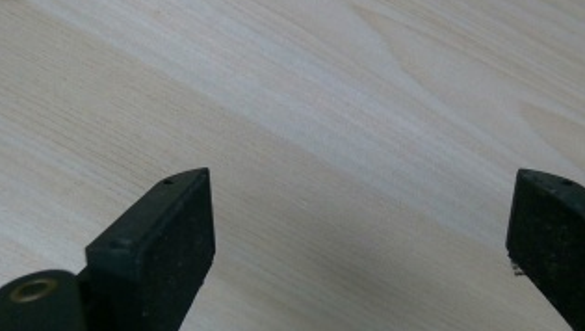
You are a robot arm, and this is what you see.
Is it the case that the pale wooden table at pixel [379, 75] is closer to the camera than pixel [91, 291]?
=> no
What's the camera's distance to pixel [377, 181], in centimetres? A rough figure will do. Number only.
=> 16
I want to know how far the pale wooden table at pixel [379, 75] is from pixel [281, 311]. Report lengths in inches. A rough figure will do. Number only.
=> 4
